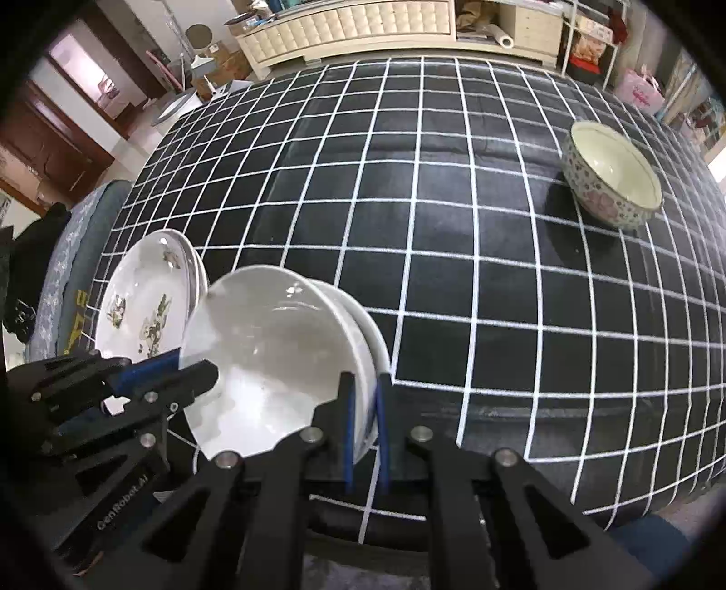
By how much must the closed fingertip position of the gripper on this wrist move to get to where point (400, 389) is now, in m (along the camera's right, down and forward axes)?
(0.023, 0.017, 0.047)

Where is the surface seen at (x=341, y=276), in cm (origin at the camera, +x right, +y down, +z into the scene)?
(-1.7, -2.4, 20.7)

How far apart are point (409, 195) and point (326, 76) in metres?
0.291

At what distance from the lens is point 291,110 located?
11.51 inches

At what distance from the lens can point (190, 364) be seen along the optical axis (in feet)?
0.417

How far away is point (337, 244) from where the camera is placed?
21.6cm

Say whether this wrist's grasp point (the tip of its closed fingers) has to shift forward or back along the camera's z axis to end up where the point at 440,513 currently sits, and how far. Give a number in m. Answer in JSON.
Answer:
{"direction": "back", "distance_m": 0.081}

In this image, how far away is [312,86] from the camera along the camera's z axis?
30.5 cm

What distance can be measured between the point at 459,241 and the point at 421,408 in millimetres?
124

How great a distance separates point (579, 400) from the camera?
0.146m

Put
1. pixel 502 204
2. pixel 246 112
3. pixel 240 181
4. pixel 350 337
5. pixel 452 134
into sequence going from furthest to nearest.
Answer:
pixel 246 112 → pixel 240 181 → pixel 452 134 → pixel 502 204 → pixel 350 337

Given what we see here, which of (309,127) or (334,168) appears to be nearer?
(334,168)

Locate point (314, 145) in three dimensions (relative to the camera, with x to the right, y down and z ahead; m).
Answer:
(-0.054, -0.175, 0.259)

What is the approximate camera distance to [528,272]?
7.05 inches

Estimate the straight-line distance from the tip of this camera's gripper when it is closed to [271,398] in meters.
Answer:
0.059

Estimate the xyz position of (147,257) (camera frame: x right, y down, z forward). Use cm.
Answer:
(-22.3, -5.2, 21.7)

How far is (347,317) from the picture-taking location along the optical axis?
0.375ft

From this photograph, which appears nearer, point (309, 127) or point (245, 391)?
point (245, 391)

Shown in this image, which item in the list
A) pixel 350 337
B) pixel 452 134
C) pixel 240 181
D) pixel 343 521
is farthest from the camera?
pixel 240 181

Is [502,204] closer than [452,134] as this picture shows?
Yes

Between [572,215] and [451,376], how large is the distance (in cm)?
17.8

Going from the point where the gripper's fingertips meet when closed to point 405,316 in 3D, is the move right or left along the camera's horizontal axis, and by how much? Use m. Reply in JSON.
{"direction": "right", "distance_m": 0.027}

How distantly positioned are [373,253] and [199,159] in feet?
1.041

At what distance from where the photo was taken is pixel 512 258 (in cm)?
18.5

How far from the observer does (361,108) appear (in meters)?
0.265

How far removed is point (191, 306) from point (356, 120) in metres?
0.254

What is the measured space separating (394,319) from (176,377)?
14.1 cm
